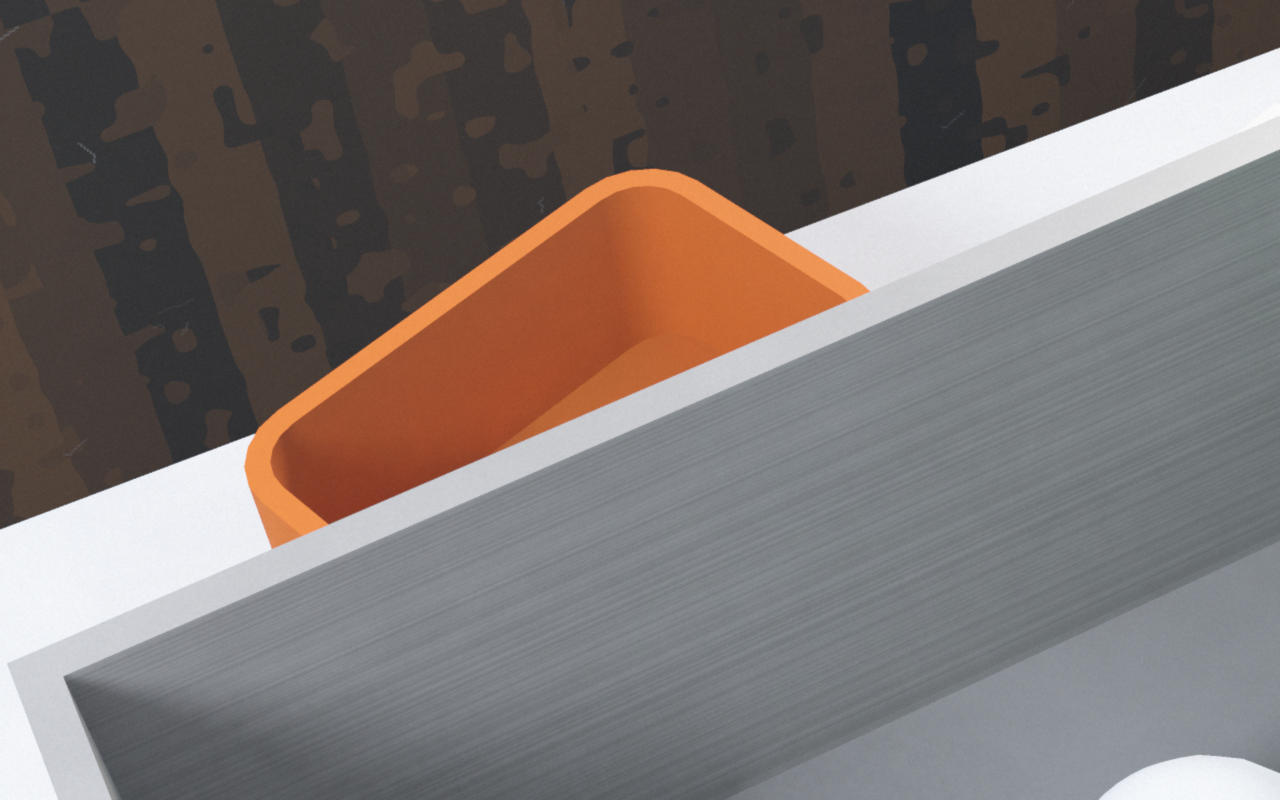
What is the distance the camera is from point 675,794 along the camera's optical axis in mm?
565

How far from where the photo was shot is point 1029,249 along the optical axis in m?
0.506

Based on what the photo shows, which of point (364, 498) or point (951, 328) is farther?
point (364, 498)

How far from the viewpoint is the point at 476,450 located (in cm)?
64.6

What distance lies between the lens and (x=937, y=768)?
57.1cm

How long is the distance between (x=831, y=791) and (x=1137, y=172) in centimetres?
20.3

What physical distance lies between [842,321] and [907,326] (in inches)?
0.49

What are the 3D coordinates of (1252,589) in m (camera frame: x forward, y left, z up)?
(0.592, -0.132, -0.041)

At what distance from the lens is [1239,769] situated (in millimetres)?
500

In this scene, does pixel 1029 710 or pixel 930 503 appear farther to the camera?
pixel 1029 710

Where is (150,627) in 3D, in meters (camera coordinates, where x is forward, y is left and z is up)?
(0.473, 0.084, -0.039)

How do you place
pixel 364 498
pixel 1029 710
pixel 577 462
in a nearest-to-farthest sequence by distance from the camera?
pixel 577 462
pixel 1029 710
pixel 364 498

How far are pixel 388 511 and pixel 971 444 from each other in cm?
12.0

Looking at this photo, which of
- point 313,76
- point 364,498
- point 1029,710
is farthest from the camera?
point 313,76

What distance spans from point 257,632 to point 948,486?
14.2cm

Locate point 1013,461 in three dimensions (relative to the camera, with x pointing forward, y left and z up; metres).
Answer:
(0.542, -0.074, -0.012)

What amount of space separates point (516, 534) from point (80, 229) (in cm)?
42.2

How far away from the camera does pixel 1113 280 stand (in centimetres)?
51.9

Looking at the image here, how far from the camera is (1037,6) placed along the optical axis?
968 mm

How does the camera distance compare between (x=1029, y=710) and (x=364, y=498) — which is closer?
(x=1029, y=710)

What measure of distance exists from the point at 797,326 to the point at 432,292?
0.462m

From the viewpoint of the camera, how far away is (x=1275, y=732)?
1.857 feet

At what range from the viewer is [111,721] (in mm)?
480
